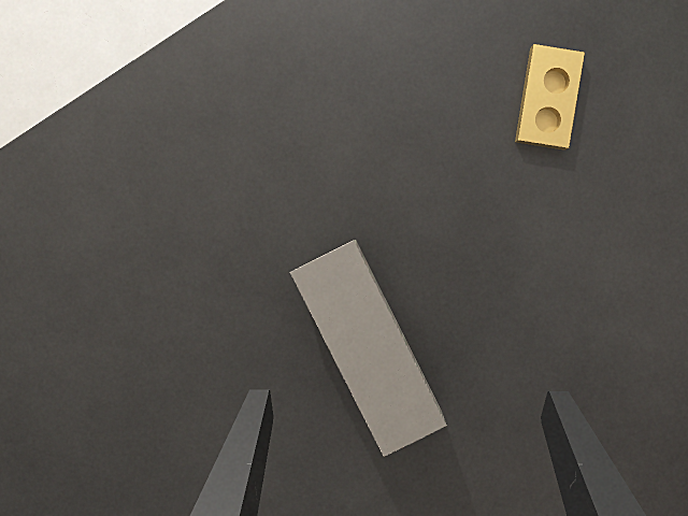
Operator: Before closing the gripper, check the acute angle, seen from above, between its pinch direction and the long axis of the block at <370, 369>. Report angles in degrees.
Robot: 63 degrees
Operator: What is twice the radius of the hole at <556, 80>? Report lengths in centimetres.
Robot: 2 centimetres
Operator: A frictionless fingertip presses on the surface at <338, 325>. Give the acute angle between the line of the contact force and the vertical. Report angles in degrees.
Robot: 0 degrees
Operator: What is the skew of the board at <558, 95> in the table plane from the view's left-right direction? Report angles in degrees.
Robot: 81 degrees
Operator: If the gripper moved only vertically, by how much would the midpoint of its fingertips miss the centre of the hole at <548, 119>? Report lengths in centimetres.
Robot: 17 centimetres
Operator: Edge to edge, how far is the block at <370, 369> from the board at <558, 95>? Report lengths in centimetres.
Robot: 13 centimetres
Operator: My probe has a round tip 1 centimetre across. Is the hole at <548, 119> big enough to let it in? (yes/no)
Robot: Yes
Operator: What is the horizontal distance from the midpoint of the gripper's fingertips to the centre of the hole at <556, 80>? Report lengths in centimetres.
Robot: 19 centimetres
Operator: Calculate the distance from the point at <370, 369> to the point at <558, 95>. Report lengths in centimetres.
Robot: 23 centimetres
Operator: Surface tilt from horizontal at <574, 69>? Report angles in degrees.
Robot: 0 degrees
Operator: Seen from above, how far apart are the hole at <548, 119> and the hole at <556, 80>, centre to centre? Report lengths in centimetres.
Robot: 3 centimetres
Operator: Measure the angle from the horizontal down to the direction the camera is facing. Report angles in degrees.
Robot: 86 degrees
